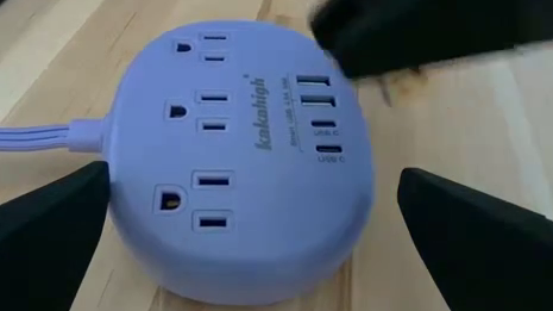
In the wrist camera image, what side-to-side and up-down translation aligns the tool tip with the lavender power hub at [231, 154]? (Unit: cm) Left: 0.7 centimeters / up: 0.5 centimeters.
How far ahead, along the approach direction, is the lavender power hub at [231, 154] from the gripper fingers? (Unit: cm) 0.8 centimeters.
